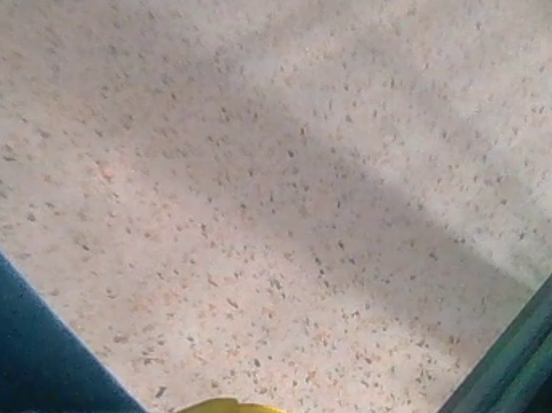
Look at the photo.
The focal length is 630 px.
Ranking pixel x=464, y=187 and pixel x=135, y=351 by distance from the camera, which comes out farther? pixel x=464, y=187
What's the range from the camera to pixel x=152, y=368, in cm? 27.1
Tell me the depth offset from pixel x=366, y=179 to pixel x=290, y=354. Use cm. -6.4
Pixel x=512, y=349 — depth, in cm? 36.4
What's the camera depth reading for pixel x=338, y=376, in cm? 30.9
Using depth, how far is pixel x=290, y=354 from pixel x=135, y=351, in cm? 7.6
